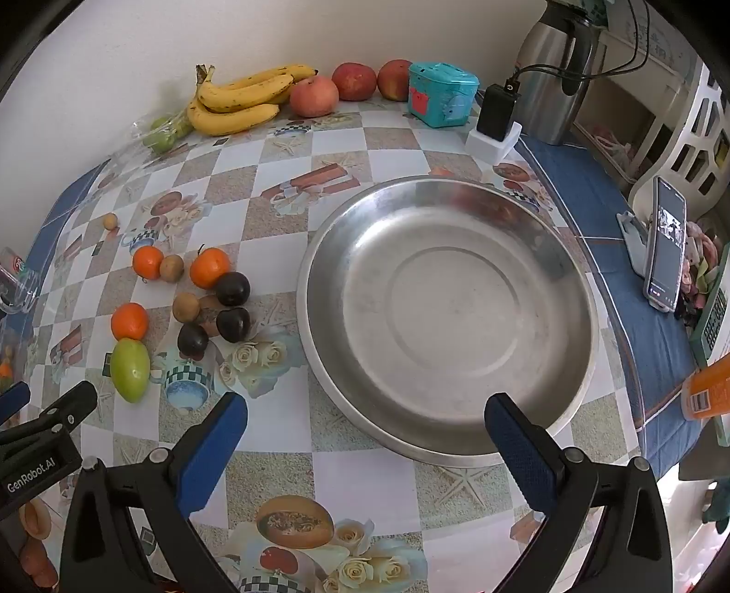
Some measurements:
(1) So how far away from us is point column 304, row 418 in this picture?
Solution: Depth: 0.173 m.
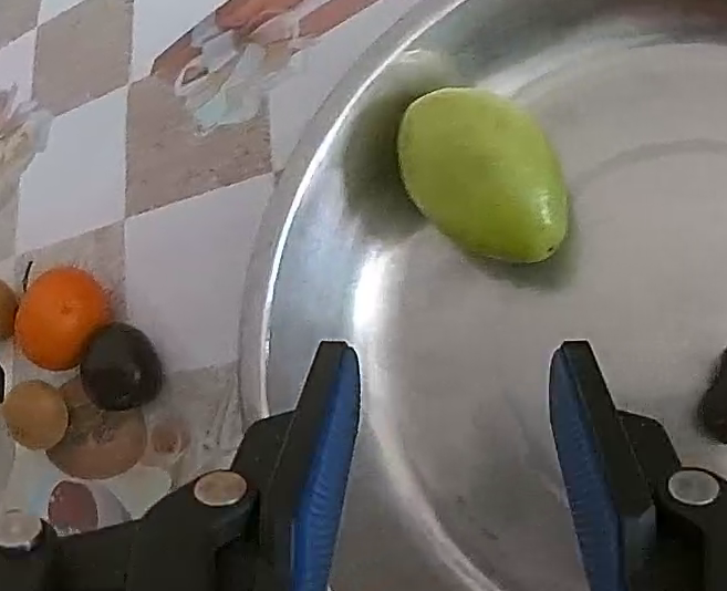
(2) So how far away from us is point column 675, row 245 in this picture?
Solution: Depth: 0.170 m.
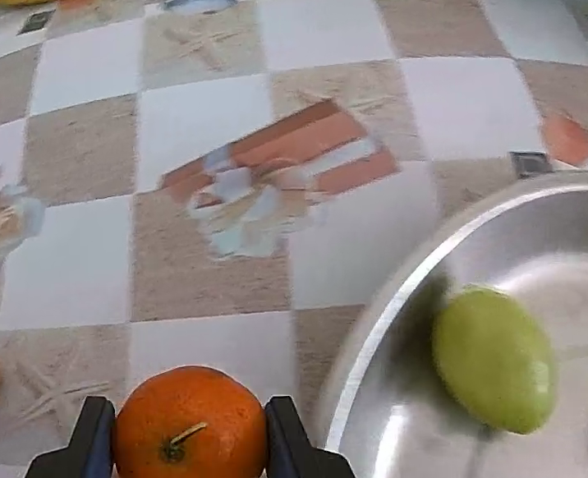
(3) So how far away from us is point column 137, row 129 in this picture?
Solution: Depth: 0.232 m.
